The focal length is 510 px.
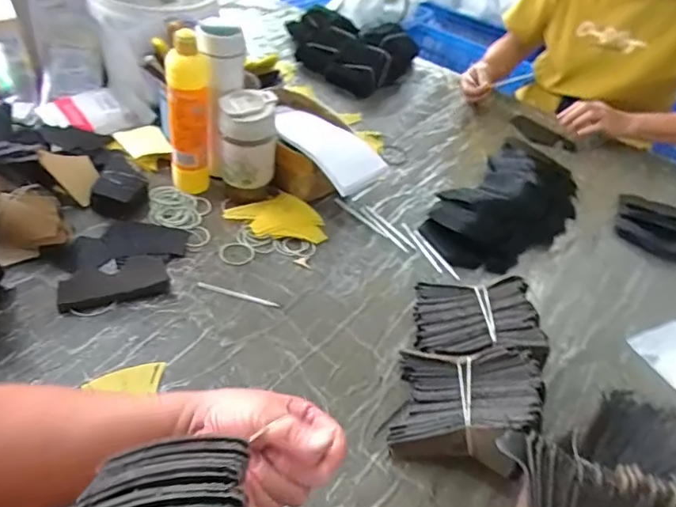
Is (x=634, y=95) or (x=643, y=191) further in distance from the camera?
(x=634, y=95)

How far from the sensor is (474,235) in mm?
761

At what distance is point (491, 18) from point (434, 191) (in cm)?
175.9

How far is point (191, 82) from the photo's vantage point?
27.17 inches

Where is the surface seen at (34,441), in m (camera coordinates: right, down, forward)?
(-0.209, 0.130, 0.337)

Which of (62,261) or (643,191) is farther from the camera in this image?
(643,191)

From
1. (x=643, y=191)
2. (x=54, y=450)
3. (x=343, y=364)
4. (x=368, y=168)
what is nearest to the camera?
(x=54, y=450)

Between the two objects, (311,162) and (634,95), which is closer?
(311,162)

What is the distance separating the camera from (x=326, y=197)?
2.710ft

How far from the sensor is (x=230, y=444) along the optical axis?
0.297 meters

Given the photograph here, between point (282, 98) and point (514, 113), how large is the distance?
1.759 ft

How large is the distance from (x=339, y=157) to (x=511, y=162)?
0.339 meters

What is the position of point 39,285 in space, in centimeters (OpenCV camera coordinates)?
(-36.1, 3.9, 60.0)

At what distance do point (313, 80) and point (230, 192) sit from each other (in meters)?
0.445

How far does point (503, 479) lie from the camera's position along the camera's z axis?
1.734 ft

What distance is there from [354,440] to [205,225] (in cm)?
37.5

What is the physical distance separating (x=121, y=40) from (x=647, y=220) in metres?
0.911

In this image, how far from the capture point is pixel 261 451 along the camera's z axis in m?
0.340

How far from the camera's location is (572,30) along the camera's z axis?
3.611 ft

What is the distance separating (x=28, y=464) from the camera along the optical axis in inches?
13.01

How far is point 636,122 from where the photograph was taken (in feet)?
3.388

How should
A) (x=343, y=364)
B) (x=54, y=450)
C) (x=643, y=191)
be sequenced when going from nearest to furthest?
(x=54, y=450) < (x=343, y=364) < (x=643, y=191)

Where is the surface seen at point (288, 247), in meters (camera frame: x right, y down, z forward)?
(-0.071, -0.009, 0.728)
